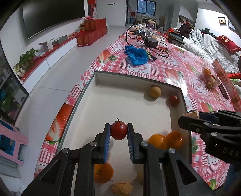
The width of the small red tomato @ x=119, y=130 is 23 mm.
